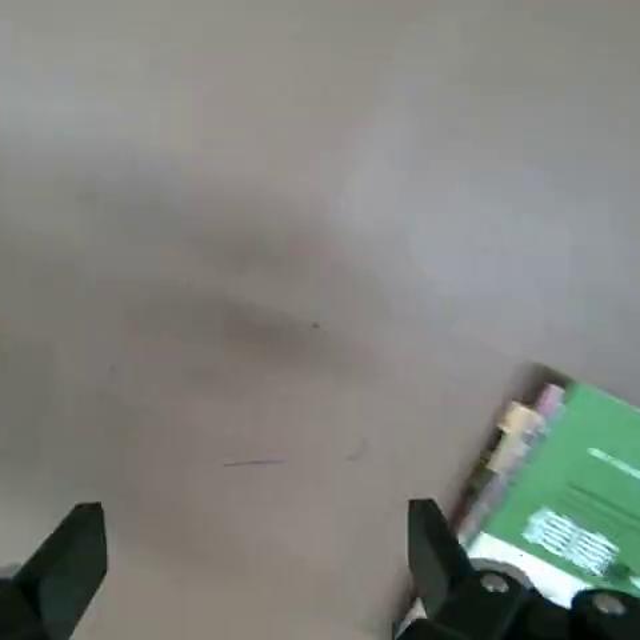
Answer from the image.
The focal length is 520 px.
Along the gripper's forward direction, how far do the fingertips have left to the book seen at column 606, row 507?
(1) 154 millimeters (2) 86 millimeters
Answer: (1) 154 millimeters
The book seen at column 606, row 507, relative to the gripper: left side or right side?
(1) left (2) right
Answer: (2) right
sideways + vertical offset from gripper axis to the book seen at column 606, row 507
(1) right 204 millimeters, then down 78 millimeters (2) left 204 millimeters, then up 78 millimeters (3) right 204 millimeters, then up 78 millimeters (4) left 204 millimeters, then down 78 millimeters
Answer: (1) right 204 millimeters, then down 78 millimeters
